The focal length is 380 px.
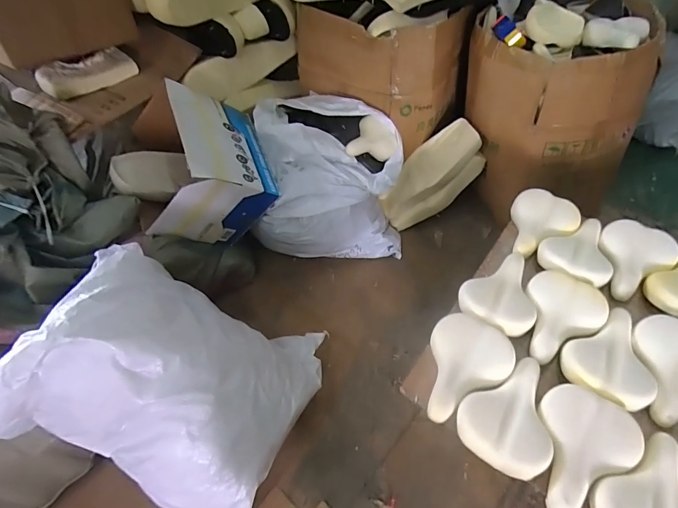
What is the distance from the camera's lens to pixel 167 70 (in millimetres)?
1513

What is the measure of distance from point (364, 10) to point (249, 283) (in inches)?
45.42

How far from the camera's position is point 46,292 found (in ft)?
3.970

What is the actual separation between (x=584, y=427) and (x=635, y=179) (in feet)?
5.084

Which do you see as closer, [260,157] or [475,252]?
[260,157]

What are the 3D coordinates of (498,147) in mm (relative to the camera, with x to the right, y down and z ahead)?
(630, -417, 1460)

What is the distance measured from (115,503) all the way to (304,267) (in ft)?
3.161

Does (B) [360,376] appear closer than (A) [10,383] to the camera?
No

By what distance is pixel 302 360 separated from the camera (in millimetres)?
1233

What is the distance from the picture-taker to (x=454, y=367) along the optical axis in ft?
2.758

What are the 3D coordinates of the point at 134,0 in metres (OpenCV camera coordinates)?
(-0.709, -0.889, 1.411)

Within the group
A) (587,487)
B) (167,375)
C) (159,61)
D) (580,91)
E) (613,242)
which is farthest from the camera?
(159,61)

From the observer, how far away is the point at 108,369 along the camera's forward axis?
820 mm

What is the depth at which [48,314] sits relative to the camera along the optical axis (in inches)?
30.29

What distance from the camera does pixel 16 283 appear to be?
1.189m

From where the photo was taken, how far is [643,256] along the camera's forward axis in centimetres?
96.5

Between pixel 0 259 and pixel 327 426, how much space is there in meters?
1.060

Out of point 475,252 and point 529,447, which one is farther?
point 475,252

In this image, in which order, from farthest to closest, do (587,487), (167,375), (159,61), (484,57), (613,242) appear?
(159,61), (484,57), (613,242), (167,375), (587,487)

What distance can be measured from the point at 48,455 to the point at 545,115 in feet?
5.971

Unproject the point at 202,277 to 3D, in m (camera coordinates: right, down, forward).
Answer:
(-0.506, 0.089, 1.488)

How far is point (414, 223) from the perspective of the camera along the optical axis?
1.699 m

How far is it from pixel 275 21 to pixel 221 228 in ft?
2.792
